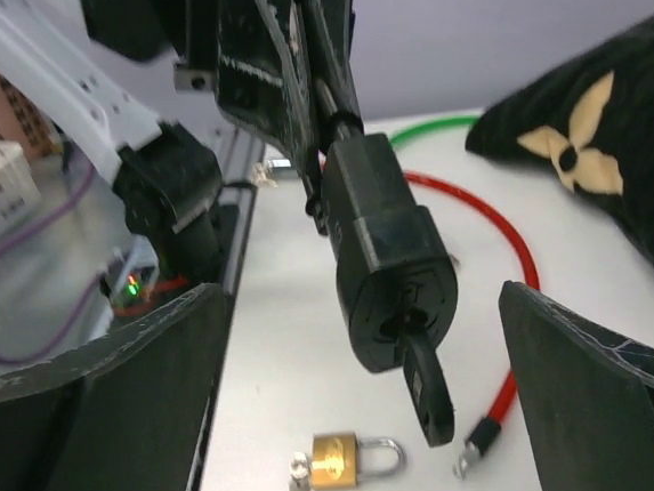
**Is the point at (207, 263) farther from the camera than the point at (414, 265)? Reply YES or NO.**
YES

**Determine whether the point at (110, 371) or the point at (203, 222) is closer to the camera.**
the point at (110, 371)

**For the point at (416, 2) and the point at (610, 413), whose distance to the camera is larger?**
the point at (416, 2)

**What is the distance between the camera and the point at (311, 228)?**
56.6 cm

